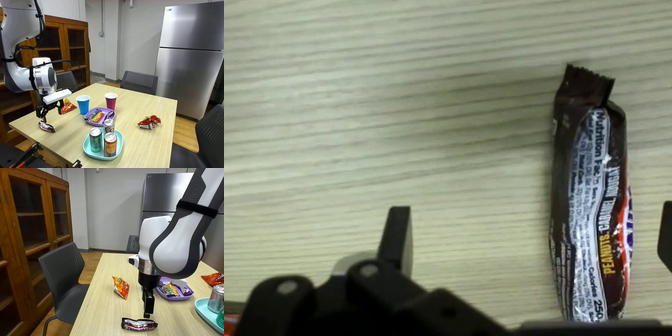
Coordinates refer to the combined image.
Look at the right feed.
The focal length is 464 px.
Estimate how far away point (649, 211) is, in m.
0.232
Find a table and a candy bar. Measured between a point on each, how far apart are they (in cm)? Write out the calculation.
Table: pixel (293, 106), depth ≈ 21.4 cm
Candy bar: pixel (591, 200), depth ≈ 20.4 cm
Gap in the image plane ≈ 14.1 cm
Depth gap = 21.4 - 20.4 = 1.0 cm
Straight-line distance = √(gap in the image plane² + depth gap²) = √(14.1² + 1.0²) = 14.1 cm
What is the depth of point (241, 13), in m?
0.201
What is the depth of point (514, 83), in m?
0.211
